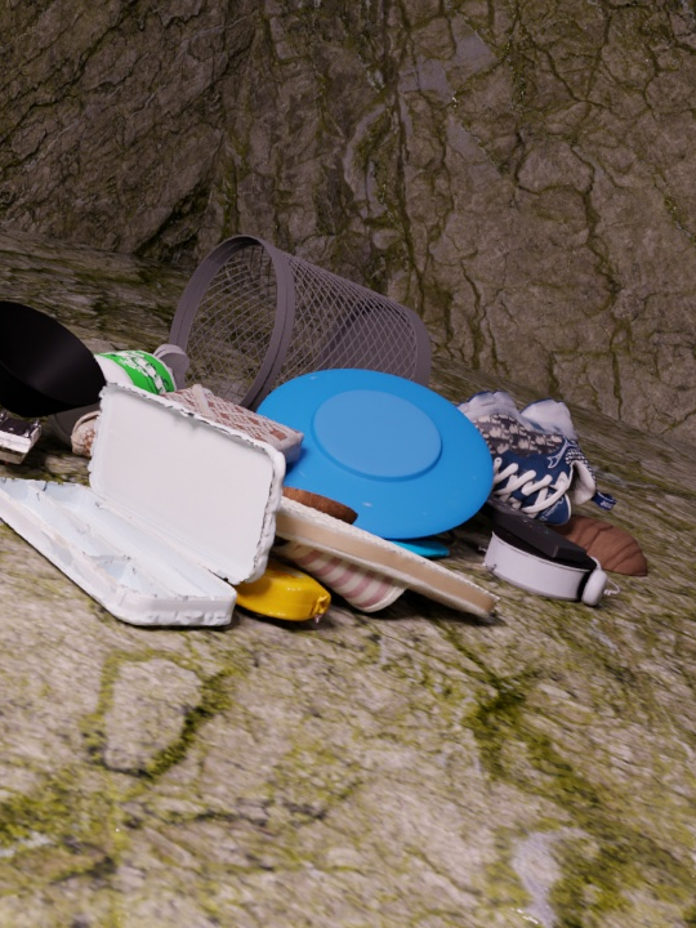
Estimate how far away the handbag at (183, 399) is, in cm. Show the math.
Edges: (73, 428), (304, 435)
True span ≈ 19.5 cm
Apparent span = √((304 - 73)² + (435 - 428)²) = 231 px
Focal length ≈ 1180 px
Distance from the camera = focal length · true span / apparent span = 1180 · 19.5 / 231 = 99.6 cm
